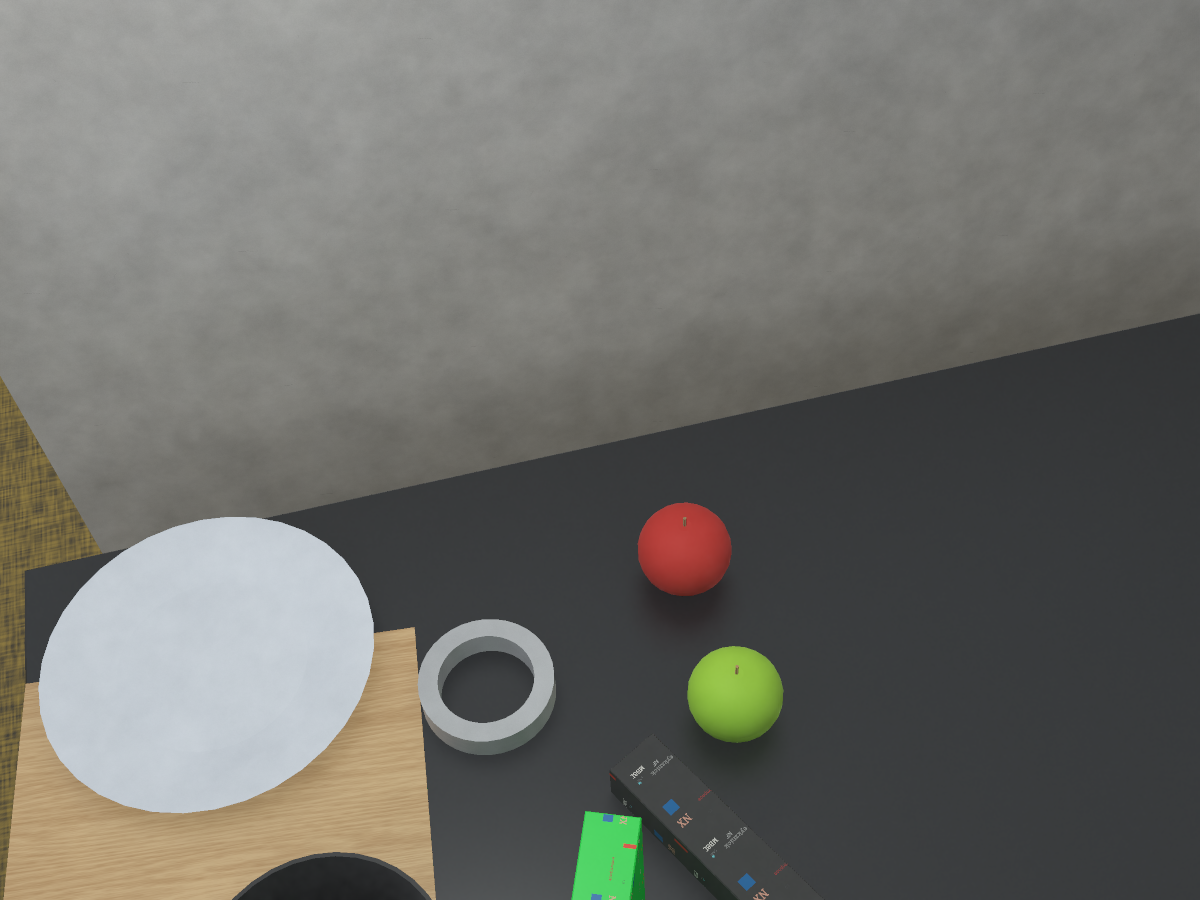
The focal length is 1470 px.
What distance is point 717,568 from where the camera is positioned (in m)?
1.173

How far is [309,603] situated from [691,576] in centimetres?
31.8

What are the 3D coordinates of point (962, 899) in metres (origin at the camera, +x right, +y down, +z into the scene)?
(0.260, 0.322, 1.052)

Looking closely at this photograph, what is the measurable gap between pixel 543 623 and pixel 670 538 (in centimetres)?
13.0

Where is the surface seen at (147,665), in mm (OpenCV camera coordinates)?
(-367, 175, 1189)

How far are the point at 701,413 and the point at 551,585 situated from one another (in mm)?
479

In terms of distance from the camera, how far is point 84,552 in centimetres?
236.1

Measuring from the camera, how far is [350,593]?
1207 mm

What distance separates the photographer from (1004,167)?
1.453 metres

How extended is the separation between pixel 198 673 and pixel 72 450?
1.242 ft

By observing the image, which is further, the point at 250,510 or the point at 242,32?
the point at 250,510

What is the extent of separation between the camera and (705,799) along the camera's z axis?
1063 millimetres

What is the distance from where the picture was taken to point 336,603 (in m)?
1.206

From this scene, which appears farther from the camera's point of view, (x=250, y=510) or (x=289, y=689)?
(x=250, y=510)

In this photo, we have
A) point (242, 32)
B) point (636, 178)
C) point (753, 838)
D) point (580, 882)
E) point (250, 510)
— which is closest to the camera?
point (580, 882)

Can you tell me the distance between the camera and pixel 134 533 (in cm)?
157.6

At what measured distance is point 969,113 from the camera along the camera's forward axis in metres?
1.383

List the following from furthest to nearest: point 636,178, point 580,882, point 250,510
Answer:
1. point 250,510
2. point 636,178
3. point 580,882

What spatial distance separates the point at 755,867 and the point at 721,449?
400 mm

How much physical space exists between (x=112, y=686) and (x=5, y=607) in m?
1.252

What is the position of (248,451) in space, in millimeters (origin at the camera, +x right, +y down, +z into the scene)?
(-363, 2, 1515)

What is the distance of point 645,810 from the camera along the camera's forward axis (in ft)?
3.504

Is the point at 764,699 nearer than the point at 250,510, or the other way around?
the point at 764,699
